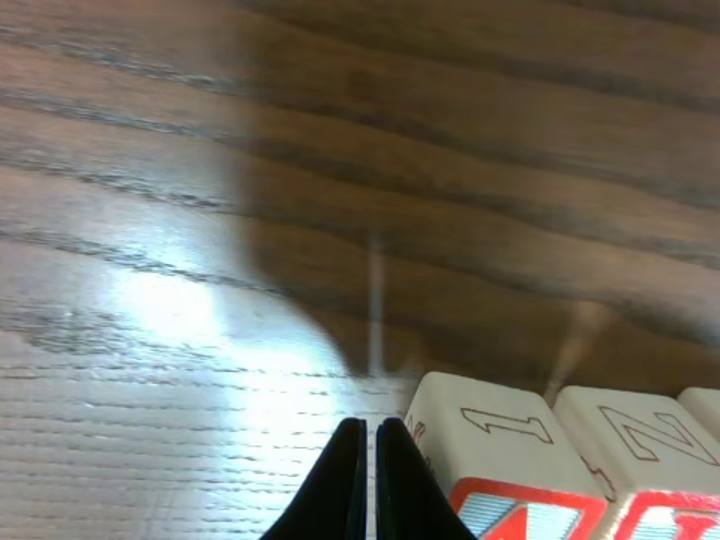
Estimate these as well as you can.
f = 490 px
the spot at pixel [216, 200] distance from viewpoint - 89 mm.
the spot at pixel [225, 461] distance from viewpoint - 113 mm.
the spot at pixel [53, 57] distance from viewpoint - 78 mm.
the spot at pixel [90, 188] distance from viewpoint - 87 mm.
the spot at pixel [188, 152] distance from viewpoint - 85 mm.
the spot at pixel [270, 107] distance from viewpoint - 83 mm.
